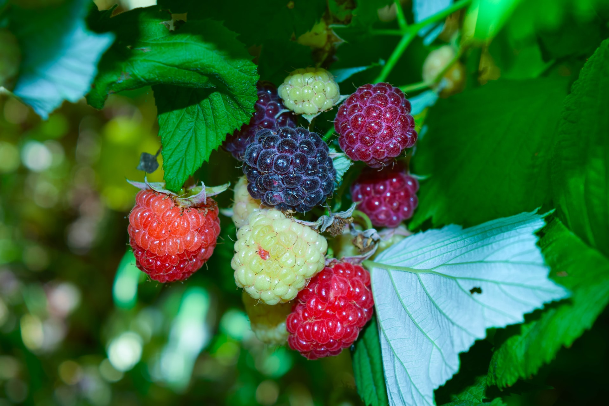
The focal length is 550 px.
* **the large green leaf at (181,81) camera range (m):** 0.08
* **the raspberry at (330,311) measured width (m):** 0.01
